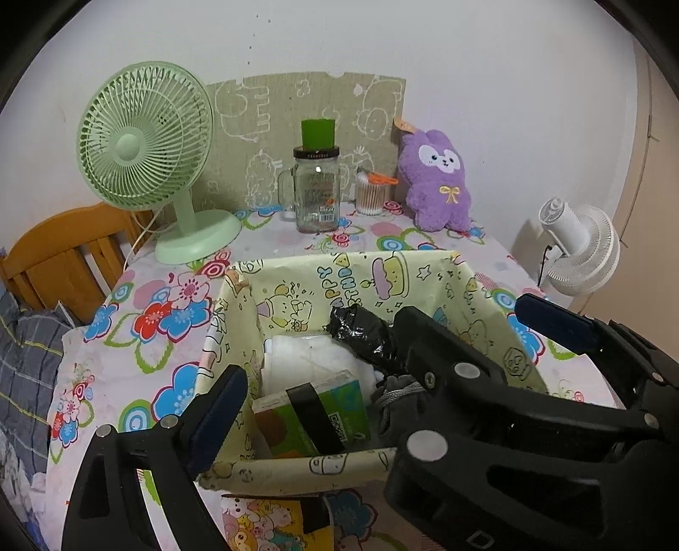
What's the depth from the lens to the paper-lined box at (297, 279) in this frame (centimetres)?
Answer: 20.5
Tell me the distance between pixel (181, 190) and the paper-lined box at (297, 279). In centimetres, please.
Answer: 24.8
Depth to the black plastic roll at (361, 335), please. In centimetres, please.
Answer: 20.2
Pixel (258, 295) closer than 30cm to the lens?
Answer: yep
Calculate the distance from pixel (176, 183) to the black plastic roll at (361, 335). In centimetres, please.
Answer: 30.9
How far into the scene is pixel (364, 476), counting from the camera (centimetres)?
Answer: 9.0
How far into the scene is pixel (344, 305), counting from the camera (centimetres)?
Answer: 22.7
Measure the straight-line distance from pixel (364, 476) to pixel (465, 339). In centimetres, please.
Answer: 14.3
